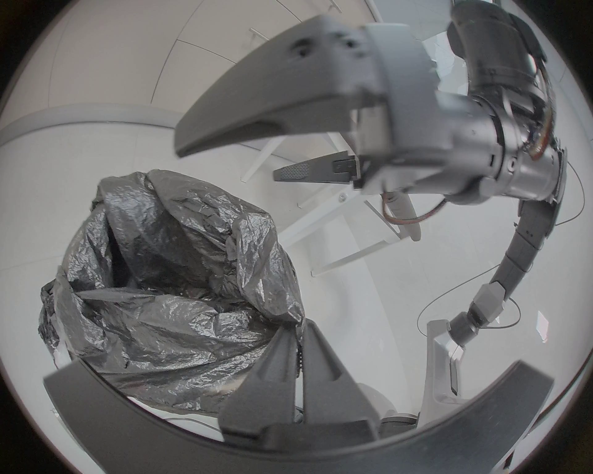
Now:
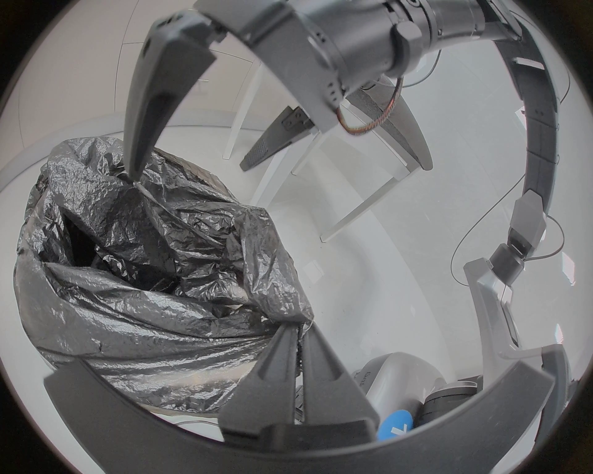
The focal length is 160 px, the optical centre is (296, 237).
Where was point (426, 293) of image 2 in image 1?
[395, 335]
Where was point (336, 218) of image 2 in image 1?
[328, 256]
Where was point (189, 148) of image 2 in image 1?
[213, 162]
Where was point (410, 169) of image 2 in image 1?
[401, 237]
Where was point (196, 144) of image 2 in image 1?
[220, 159]
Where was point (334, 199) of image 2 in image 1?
[330, 236]
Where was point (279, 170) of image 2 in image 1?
[300, 232]
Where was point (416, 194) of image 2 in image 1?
[404, 245]
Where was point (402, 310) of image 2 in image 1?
[371, 348]
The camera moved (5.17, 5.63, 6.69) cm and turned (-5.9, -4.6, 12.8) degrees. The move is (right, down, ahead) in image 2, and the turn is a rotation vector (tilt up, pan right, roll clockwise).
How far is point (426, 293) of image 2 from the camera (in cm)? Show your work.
In image 1: (395, 335)
Lens distortion: too large to triangulate
Estimated depth ≈ 99.4 cm
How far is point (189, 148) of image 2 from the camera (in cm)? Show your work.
In image 1: (213, 162)
Lens distortion: too large to triangulate
Estimated depth ≈ 47.8 cm
